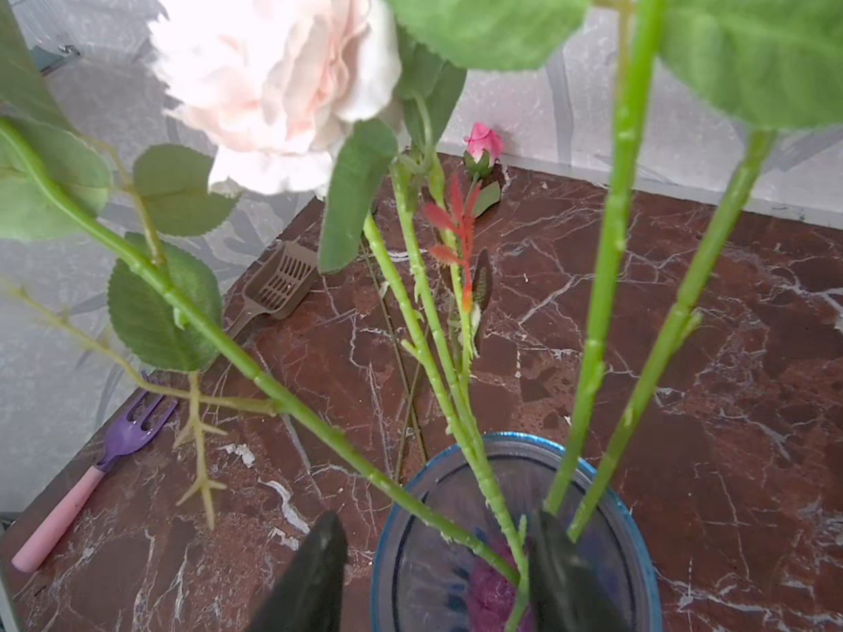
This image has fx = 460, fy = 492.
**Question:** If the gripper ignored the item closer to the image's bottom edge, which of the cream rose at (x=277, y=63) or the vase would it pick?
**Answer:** the cream rose

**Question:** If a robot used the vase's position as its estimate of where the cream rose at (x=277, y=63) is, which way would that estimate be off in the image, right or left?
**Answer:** right

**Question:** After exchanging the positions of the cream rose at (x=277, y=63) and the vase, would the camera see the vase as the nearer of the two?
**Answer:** yes

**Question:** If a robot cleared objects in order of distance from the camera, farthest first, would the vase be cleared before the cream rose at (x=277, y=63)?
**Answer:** yes

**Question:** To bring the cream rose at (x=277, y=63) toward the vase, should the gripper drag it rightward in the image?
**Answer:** yes

